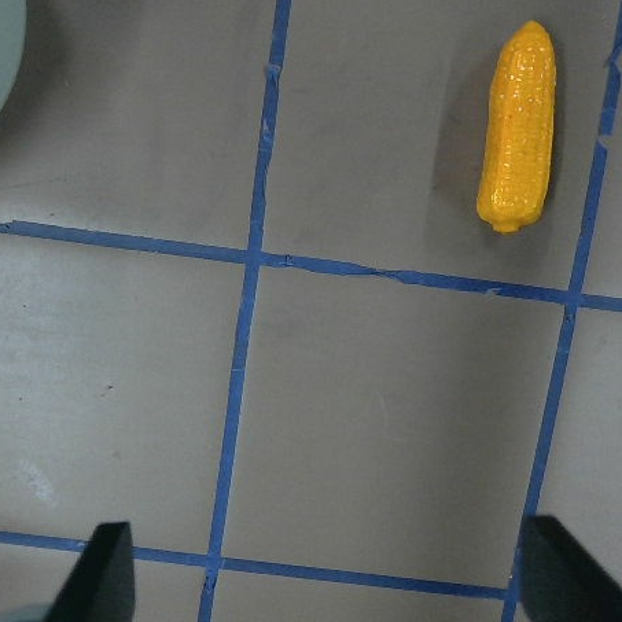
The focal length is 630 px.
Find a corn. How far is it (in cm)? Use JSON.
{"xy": [514, 183], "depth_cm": 41.7}
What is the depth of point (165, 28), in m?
0.436
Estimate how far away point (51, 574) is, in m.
0.493
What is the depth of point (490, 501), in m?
0.487
